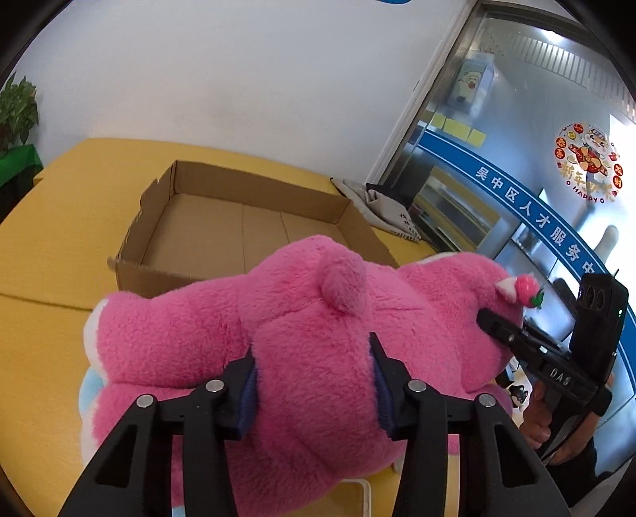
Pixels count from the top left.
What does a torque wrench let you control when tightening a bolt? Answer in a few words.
How much torque is applied.

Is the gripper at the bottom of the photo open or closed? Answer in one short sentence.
The gripper is open.

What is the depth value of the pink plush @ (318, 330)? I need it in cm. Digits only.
9.8

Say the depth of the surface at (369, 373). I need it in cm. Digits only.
8.8

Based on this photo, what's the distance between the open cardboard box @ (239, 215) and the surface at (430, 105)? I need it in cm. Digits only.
107.8

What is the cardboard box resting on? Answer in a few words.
The yellow table.

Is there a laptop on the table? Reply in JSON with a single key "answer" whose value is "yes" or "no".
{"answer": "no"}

